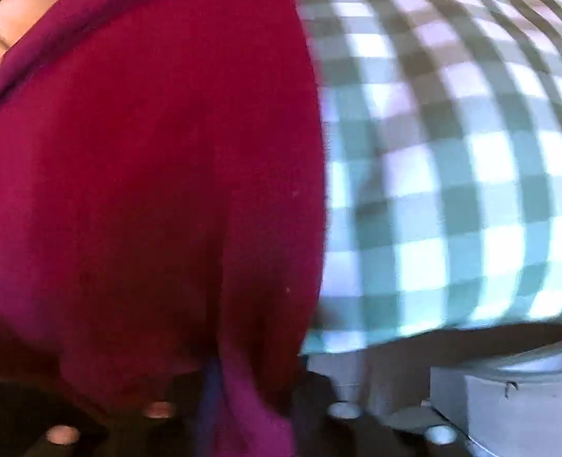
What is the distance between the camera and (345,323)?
0.368 feet

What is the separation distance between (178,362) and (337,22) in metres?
0.159

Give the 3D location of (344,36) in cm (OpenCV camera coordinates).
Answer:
(2.9, -8.4, 12.0)

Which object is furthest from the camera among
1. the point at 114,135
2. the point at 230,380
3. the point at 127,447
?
the point at 114,135

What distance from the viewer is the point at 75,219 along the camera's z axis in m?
0.116

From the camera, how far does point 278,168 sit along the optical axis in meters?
0.105

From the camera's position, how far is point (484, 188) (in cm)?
8.8

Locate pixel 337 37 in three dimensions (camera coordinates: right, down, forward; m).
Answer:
(0.026, -0.083, 0.121)

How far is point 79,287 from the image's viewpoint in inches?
4.41

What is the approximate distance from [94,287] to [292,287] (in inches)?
3.11

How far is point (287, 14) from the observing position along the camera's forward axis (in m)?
0.115

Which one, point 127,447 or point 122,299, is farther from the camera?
point 122,299

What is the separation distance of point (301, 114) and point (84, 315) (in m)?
0.116

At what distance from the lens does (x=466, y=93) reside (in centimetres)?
9.5

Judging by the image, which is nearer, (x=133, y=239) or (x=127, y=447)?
(x=127, y=447)

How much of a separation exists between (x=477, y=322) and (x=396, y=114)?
8.2 cm

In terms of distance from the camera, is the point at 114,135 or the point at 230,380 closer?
the point at 230,380

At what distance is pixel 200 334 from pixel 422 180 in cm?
9.1

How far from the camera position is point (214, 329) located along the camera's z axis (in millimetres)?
105

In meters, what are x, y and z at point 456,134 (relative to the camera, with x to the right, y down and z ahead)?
(0.059, -0.033, 0.094)

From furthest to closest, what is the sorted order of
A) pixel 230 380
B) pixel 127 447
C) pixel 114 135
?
pixel 114 135 > pixel 230 380 > pixel 127 447

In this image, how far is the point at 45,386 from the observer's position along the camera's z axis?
0.113m
